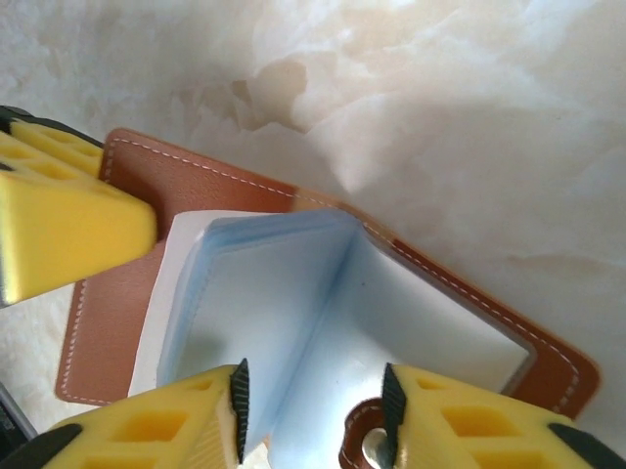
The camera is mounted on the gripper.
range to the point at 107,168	11.8 cm
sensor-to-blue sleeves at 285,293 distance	10.2 cm
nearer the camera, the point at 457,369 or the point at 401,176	The point at 457,369
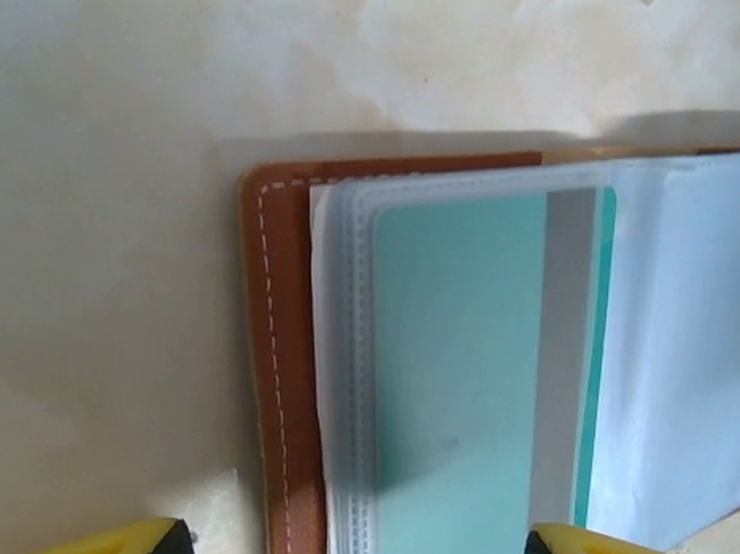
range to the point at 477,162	11.3 cm
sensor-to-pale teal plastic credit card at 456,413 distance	10.8 cm
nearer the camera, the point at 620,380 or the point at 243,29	The point at 243,29
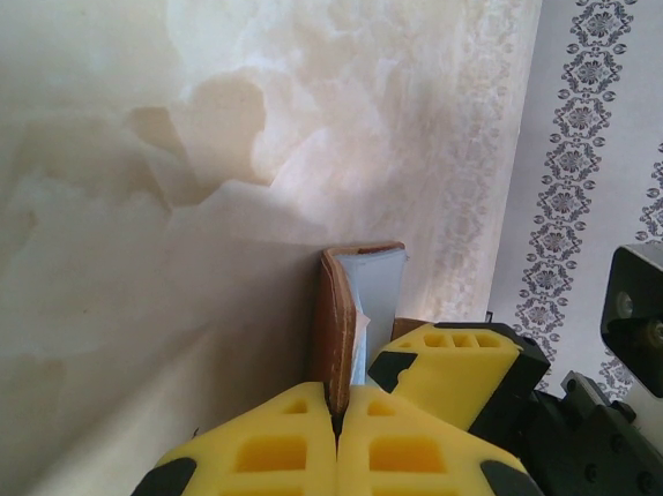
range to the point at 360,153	16.9 cm
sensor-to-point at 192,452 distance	6.5 cm
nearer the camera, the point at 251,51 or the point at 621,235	The point at 251,51
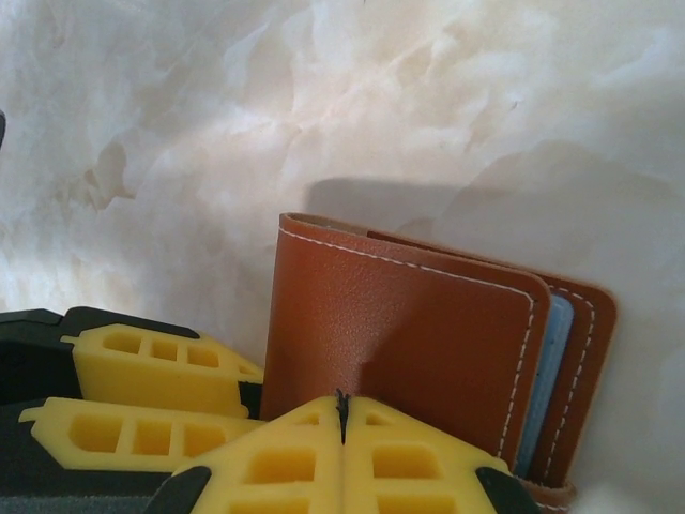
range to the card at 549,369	8.3 cm
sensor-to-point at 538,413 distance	8.6 cm
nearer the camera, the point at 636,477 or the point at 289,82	The point at 636,477
